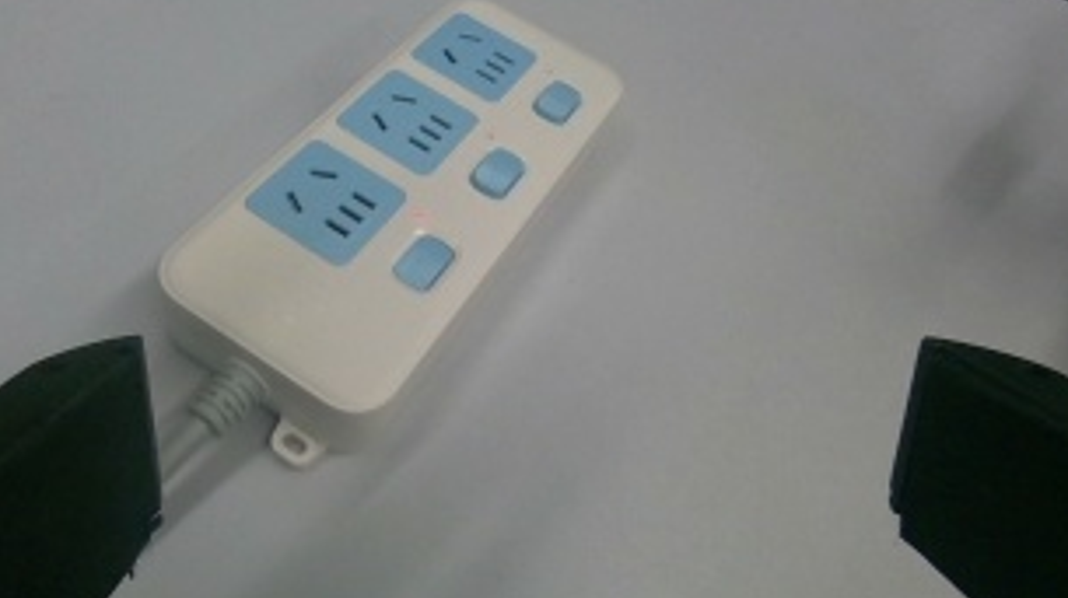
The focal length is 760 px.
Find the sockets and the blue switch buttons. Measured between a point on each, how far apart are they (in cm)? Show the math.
Sockets: pixel (411, 120), depth ≈ 23.6 cm
Blue switch buttons: pixel (495, 173), depth ≈ 22.9 cm
Gap in the image plane ≈ 3.1 cm
Depth gap = 23.6 - 22.9 = 0.7 cm
Distance = √(gap in the image plane² + depth gap²) = √(3.1² + 0.7²) = 3.2 cm
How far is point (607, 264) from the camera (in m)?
0.26
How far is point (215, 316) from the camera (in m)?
0.19
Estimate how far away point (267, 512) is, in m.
0.20
